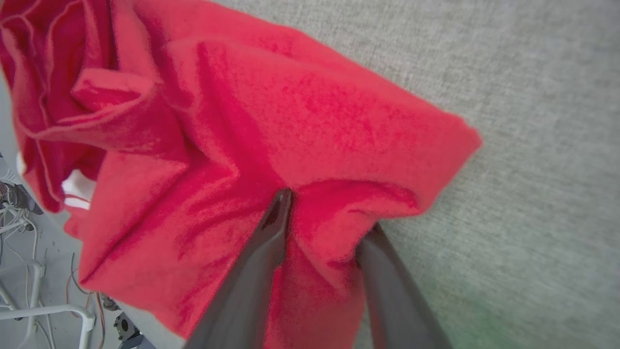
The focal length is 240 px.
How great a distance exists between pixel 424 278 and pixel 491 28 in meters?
0.08

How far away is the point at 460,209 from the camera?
0.07 metres

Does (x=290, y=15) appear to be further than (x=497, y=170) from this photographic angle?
Yes

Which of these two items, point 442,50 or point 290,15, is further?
point 290,15

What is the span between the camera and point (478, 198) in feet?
0.22

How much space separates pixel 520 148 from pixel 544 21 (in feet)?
0.12

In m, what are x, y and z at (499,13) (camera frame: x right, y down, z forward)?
(0.054, -0.046, 0.064)

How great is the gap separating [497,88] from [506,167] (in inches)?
0.88

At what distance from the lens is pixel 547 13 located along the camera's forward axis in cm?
6.0

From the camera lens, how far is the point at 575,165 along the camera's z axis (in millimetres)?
59

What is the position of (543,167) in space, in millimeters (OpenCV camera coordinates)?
(63, -2, 62)

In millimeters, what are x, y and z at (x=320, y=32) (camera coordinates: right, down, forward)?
(4, -52, 86)

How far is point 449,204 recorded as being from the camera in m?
0.07

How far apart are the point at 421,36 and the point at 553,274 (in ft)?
0.26

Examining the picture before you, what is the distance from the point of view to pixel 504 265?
0.218ft

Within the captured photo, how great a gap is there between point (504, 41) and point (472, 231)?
2.17 inches

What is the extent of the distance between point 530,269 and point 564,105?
45 mm

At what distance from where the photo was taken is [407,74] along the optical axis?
75mm

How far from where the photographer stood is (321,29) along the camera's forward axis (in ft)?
0.28

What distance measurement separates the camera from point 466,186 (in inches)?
2.74

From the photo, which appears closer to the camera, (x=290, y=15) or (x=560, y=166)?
(x=560, y=166)
